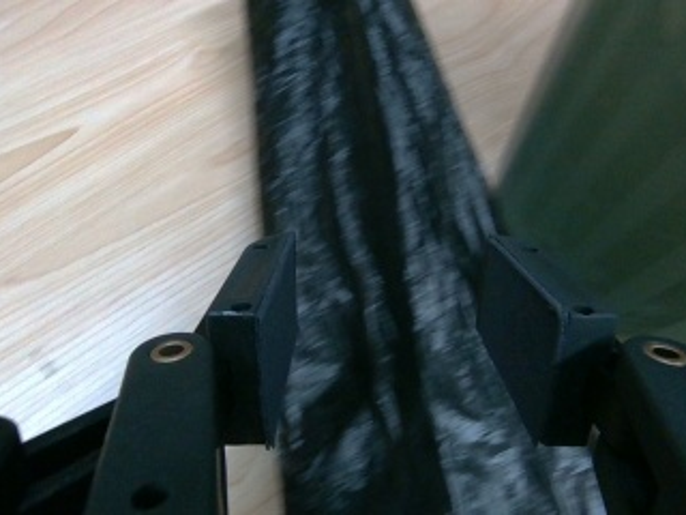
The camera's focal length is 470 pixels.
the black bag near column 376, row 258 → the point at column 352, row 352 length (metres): 0.04
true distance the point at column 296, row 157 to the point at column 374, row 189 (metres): 0.03
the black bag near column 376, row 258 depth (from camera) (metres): 0.17
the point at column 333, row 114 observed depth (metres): 0.18
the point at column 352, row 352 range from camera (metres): 0.16
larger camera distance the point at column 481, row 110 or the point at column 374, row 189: point at column 481, row 110
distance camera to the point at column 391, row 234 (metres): 0.18
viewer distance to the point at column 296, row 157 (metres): 0.16
